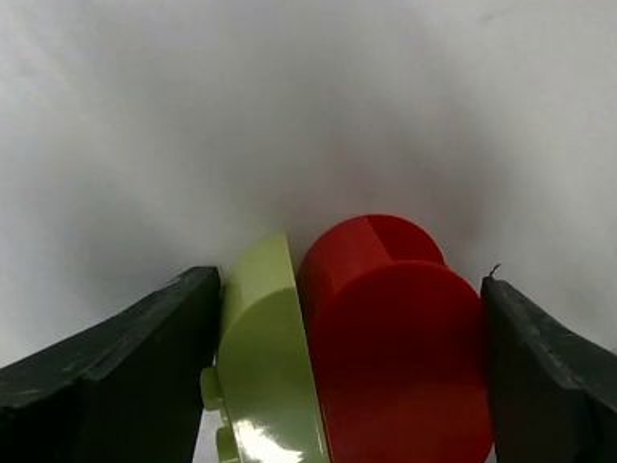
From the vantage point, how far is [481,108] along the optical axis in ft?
0.494

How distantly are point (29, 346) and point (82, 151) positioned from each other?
0.161 feet

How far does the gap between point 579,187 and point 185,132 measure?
0.101m

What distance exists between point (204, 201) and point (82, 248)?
2.9 cm

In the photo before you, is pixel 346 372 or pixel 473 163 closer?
pixel 346 372

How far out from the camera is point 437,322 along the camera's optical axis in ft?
0.425

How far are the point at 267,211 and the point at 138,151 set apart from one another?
0.104ft

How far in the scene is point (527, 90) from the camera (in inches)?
5.92

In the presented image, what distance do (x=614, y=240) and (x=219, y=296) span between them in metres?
0.108

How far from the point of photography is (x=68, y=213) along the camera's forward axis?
0.146 meters

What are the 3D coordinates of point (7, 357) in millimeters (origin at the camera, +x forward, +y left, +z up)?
(156, 71, -30)

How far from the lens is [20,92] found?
5.38 inches

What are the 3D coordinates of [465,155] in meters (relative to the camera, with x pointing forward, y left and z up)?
(0.154, -0.039, 0.019)

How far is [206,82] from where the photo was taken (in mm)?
141

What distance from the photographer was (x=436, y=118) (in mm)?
150

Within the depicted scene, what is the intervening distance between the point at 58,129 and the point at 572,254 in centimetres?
13.2

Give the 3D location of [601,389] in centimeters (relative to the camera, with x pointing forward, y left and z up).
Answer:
(7.7, -3.7, -2.0)

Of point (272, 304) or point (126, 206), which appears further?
point (126, 206)

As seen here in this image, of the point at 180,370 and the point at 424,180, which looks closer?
the point at 180,370

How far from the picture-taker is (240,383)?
0.424ft

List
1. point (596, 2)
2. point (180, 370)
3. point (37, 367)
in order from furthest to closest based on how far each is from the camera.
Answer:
point (596, 2), point (180, 370), point (37, 367)

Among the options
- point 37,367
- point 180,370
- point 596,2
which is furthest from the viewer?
point 596,2

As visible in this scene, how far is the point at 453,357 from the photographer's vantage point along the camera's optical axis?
13.2 centimetres
